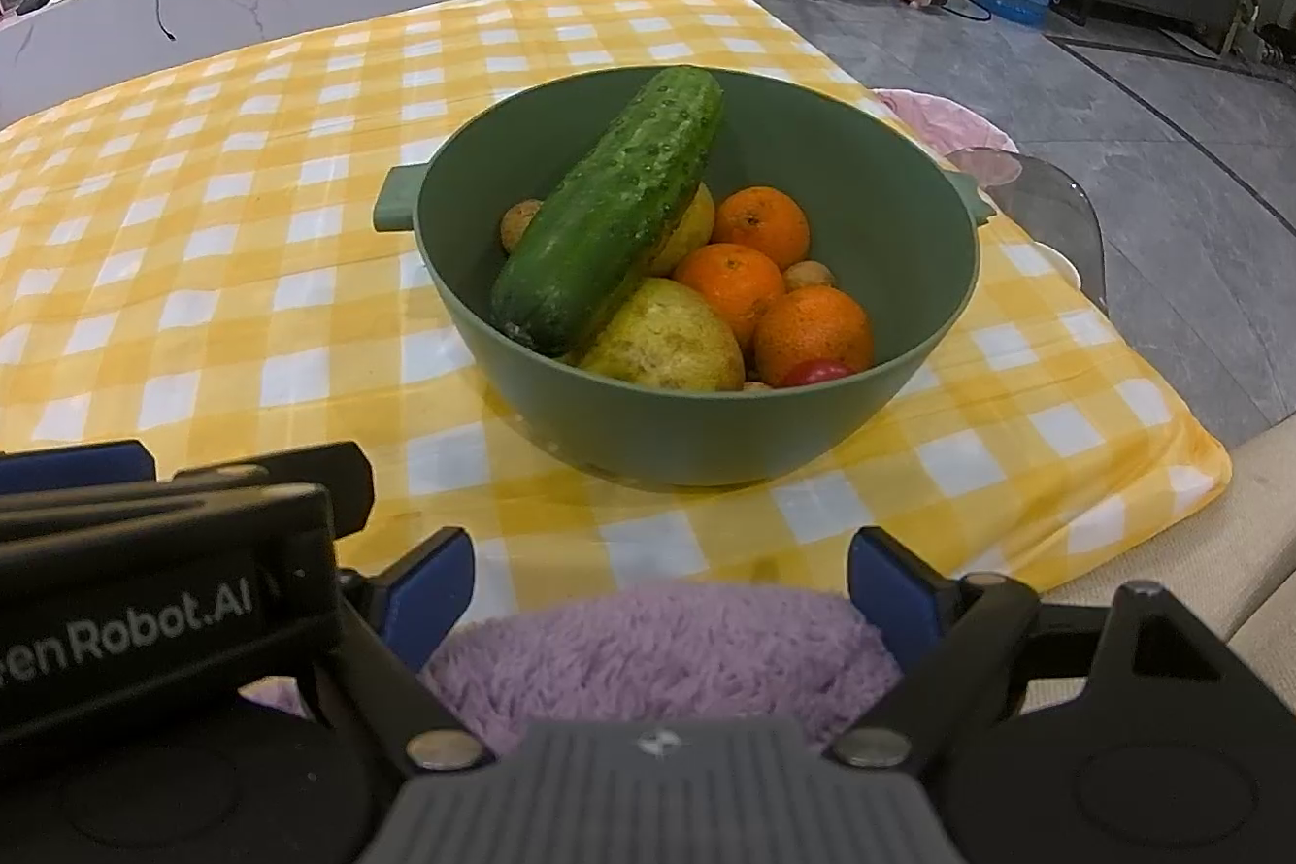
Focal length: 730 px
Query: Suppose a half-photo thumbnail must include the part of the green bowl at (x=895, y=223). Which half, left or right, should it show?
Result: right
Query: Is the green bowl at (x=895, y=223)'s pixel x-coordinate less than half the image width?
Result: no
